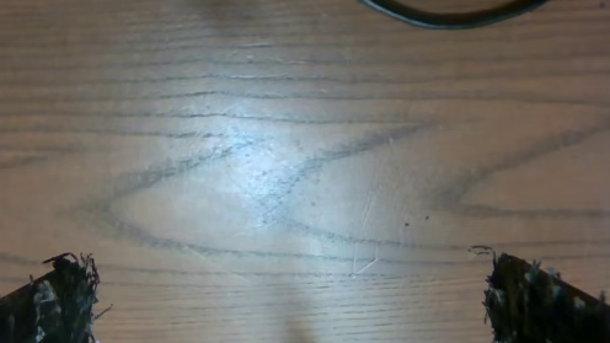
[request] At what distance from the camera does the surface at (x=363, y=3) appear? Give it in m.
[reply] That's 0.171m.
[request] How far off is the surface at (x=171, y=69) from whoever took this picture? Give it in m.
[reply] About 0.183m from the camera.
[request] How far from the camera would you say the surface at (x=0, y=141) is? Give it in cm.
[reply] 19.5cm.
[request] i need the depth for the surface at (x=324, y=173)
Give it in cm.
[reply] Its depth is about 21.3cm.
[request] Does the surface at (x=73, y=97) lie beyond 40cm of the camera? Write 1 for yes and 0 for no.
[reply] 0
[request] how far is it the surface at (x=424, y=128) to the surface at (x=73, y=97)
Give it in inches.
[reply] Straight line: 6.9in.
